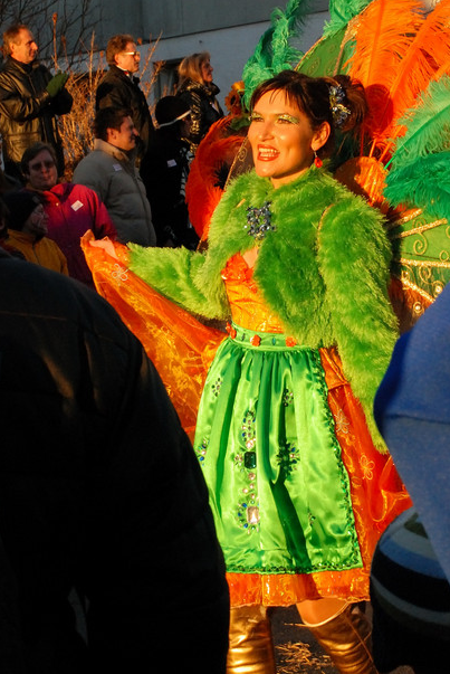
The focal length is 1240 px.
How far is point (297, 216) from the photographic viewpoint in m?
3.77

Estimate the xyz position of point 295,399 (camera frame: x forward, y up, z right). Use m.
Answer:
(3.70, -0.19, 0.21)

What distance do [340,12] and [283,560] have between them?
2.05 meters

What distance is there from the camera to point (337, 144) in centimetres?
406

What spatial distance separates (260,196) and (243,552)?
1108 millimetres

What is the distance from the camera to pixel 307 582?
11.8 feet

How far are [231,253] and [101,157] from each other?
3.28 metres

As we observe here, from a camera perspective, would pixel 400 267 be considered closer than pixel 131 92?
Yes

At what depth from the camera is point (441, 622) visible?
126 centimetres

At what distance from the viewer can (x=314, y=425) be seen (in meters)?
3.65

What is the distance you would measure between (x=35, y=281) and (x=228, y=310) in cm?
250

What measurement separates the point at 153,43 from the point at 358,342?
44.4 ft

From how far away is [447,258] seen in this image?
3744 mm

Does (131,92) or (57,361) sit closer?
(57,361)

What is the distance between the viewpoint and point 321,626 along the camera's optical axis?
11.8 feet

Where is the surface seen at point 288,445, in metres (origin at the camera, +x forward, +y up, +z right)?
(3.69, -0.32, 0.19)

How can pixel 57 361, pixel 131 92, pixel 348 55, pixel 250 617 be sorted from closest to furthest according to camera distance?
pixel 57 361
pixel 250 617
pixel 348 55
pixel 131 92

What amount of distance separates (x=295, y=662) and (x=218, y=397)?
3.84 ft

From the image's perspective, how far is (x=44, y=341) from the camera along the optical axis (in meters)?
1.51

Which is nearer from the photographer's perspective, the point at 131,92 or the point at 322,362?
the point at 322,362

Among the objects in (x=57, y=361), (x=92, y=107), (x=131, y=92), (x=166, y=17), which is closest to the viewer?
(x=57, y=361)

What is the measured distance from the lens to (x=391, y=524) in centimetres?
137

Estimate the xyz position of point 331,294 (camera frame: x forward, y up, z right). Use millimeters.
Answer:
(3635, 125, 312)
